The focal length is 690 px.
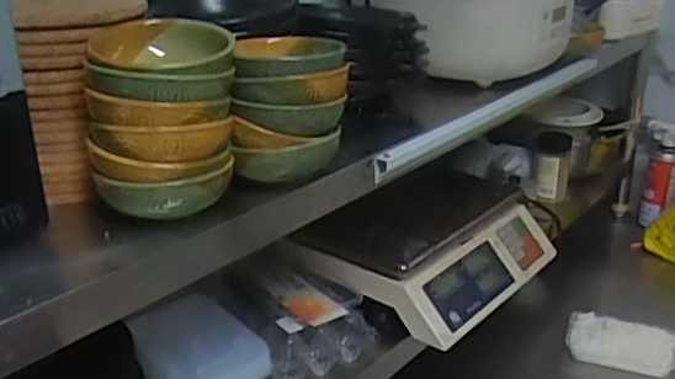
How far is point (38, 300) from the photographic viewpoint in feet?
1.664

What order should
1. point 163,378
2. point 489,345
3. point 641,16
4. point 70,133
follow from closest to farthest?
1. point 70,133
2. point 163,378
3. point 489,345
4. point 641,16

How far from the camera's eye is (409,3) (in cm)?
97.0

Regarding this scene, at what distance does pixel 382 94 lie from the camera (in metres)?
0.899

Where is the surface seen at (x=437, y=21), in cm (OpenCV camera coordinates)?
(13.4, -22.5, 92.6)

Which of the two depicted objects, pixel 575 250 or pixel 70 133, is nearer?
pixel 70 133

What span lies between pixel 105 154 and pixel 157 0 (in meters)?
0.267

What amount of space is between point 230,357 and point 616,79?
3.326 ft

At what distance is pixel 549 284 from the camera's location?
1.358 meters

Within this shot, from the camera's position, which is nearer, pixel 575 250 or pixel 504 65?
pixel 504 65

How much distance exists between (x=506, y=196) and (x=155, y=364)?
0.591m

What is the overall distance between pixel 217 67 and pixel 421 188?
469 millimetres

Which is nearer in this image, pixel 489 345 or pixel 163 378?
pixel 163 378

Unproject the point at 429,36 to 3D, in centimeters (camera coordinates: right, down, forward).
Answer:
(12.4, -20.7, 93.3)

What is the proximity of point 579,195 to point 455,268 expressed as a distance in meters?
0.514

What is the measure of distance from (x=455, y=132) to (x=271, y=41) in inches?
10.30

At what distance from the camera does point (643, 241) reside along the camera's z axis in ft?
4.608

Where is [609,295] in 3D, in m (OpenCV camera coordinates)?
(0.521, 0.204, 1.328)

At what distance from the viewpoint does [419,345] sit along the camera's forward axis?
3.022 feet

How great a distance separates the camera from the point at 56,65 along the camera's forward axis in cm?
62.0

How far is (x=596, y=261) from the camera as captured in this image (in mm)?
1421

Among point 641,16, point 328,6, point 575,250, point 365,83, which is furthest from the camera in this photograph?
point 575,250

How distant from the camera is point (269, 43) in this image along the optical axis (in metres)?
0.737
